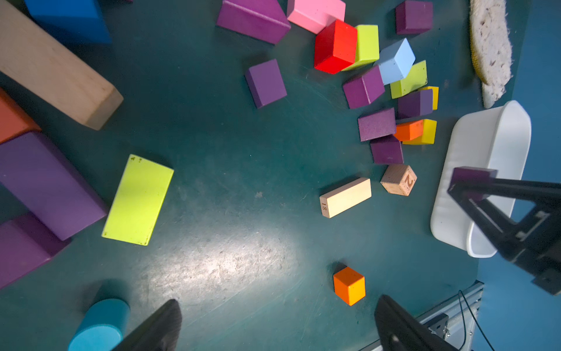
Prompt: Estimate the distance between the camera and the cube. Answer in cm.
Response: 17.5

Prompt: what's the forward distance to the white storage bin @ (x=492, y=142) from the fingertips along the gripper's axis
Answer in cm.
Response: 23.3

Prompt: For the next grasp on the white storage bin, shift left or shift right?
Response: right

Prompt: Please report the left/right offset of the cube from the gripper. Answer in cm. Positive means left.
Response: +0.8

